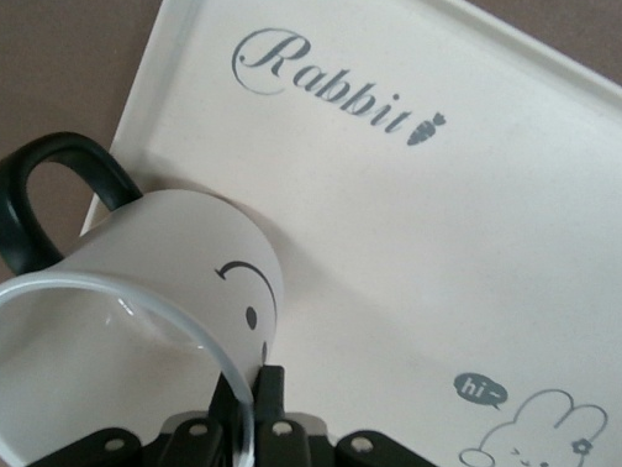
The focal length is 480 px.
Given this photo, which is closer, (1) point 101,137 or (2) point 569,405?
(1) point 101,137

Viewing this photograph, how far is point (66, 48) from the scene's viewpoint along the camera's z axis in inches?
7.42

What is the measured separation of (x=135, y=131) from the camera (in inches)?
7.69

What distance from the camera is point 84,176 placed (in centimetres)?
17.5

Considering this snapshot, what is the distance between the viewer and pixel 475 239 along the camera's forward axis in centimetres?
20.6

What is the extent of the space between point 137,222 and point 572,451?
0.231 metres

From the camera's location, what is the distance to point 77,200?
0.211 meters

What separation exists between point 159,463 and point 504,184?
16.2cm

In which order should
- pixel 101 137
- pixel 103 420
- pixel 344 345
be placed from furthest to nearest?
pixel 344 345
pixel 101 137
pixel 103 420

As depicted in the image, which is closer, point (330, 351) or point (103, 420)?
point (103, 420)

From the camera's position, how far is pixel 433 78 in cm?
18.5

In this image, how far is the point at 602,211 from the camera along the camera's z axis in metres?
0.200

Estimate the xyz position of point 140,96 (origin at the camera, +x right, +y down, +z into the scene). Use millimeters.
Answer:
(-70, -56, 191)

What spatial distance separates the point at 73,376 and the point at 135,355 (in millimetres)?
33

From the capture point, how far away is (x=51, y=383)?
16.4cm

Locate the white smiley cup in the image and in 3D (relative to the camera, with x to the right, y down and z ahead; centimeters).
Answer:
(167,298), at (-3.8, 1.7, 12.4)

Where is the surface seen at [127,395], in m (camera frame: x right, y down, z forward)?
(-0.073, 0.065, 0.187)

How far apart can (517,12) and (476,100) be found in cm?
3.4
